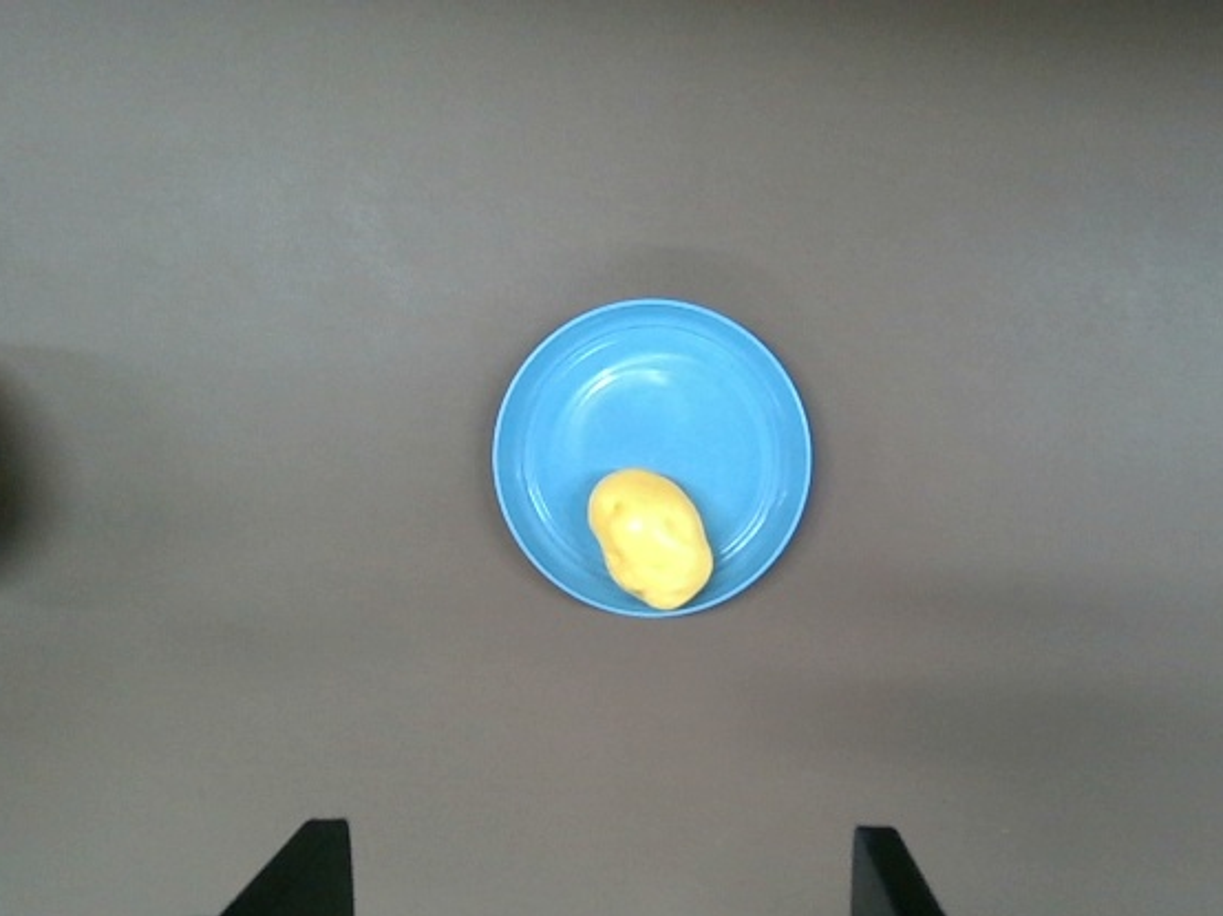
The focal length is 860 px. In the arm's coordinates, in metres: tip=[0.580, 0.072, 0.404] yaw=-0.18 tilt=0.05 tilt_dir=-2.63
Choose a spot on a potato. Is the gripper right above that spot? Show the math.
Potato: at (650, 537)
Spot straight below the gripper: (666, 541)
Gap right in the picture ≈ -0.010 m
Gap up in the picture ≈ 0.002 m
Picture right, in the arm's axes = (cos(yaw), sin(yaw)) = (cos(-0.18), sin(-0.18)) = (0.984, -0.179)
Picture up, in the arm's axes = (-sin(yaw), cos(yaw)) = (0.179, 0.984)
Move = gap right × picture right + gap up × picture up = -0.010 × (0.984, -0.179) + 0.002 × (0.179, 0.984) = (-0.009, 0.004) m
Goal = tip + move = (0.580, 0.072) + (-0.009, 0.004) = (0.571, 0.076) m
Distance to move = √((-0.009)² + 0.004²) = 0.010 m
Lined up (within 0.02 m)? 0.010 < 0.02, so yes
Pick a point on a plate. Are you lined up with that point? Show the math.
Plate: at (661, 387)
Spot straight below the gripper: (666, 541)
Gap right in the picture ≈ -0.003 m
Gap up in the picture ≈ 0.094 m
Picture right, in the arm's axes = (cos(yaw), sin(yaw)) = (cos(-0.18), sin(-0.18)) = (0.984, -0.179)
Picture up, in the arm's axes = (-sin(yaw), cos(yaw)) = (0.179, 0.984)
Move = gap right × picture right + gap up × picture up = -0.003 × (0.984, -0.179) + 0.094 × (0.179, 0.984) = (0.014, 0.093) m
Goal = tip + move = (0.580, 0.072) + (0.014, 0.093) = (0.594, 0.165) m
Distance to move = √(0.014² + 0.093²) = 0.094 m
Lined up (within 0.02 m)? 0.094 ≥ 0.02, so no
